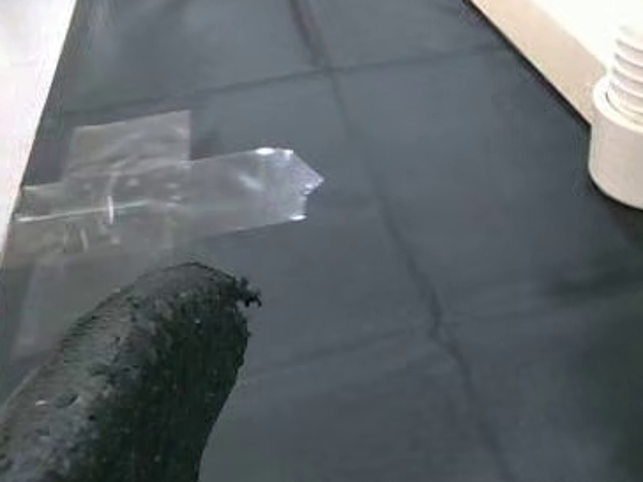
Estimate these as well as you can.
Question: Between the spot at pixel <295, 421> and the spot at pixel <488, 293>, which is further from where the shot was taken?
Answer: the spot at pixel <488, 293>

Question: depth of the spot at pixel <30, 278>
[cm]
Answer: 27.4 cm

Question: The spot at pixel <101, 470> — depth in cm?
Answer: 6.5 cm

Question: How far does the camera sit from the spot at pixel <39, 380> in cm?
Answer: 7.0 cm

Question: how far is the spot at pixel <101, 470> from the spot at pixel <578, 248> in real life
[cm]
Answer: 21.8 cm

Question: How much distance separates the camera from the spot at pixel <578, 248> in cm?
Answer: 25.2 cm

